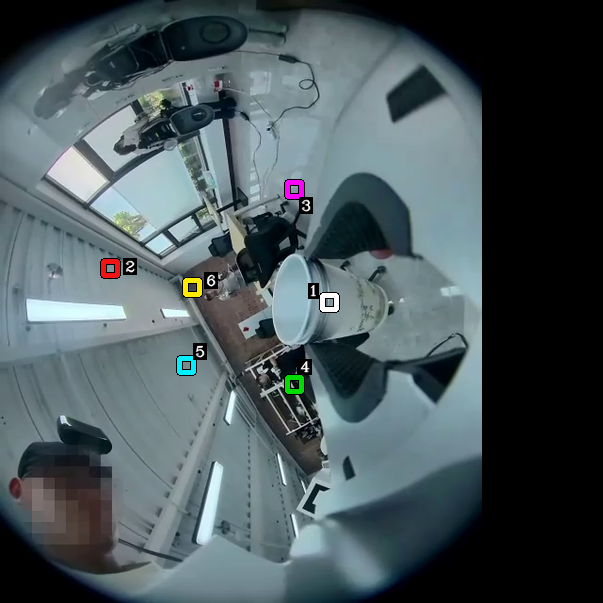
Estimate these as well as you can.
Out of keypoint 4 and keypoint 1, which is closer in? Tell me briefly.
That would be keypoint 1.
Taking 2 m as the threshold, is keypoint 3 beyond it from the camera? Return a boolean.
False
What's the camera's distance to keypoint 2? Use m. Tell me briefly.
2.06 m from the camera.
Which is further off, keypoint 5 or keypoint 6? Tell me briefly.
Keypoint 6 is the farther one.
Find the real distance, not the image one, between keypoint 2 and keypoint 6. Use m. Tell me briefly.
Somewhere around 2.84 m.
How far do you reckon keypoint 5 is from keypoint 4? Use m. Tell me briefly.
Estimated: 3.28 m.
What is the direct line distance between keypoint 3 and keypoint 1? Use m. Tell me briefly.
Somewhere around 1.80 m.
